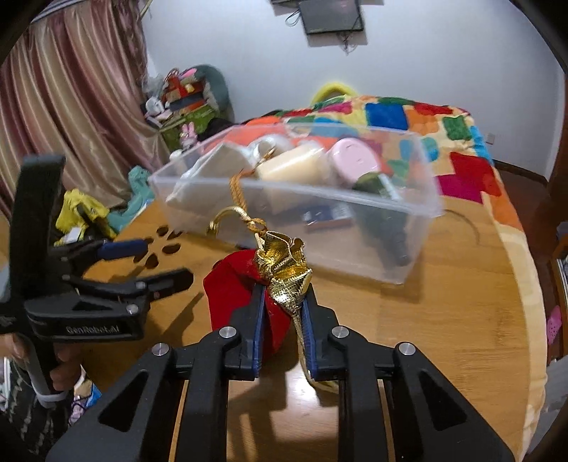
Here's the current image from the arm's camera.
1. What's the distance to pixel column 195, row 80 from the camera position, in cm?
It's 132.7 centimetres away.
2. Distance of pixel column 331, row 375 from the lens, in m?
Approximately 0.064 metres.
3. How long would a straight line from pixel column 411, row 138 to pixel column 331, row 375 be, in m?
It comes to 0.244 metres.
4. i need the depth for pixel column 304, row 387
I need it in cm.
Estimated at 10.8 centimetres.
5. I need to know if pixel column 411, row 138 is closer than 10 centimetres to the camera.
Nope.
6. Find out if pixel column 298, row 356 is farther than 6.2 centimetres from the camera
Yep.
